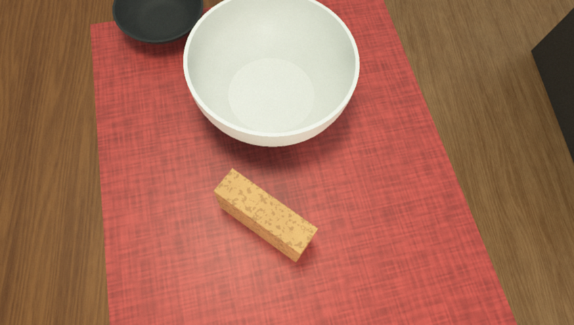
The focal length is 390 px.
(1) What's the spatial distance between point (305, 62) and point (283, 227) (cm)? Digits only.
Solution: 23
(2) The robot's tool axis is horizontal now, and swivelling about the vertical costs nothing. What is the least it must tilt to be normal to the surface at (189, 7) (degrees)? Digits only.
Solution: 51
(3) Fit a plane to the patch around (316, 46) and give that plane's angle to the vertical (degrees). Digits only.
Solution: 33
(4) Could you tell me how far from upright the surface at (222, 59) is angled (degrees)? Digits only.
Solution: 42
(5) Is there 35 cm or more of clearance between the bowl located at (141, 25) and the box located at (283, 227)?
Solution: no
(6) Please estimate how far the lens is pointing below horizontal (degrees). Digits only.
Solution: 68
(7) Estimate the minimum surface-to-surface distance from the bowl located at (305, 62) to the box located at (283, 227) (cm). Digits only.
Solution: 3
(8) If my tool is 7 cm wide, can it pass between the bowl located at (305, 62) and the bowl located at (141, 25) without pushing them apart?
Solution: no
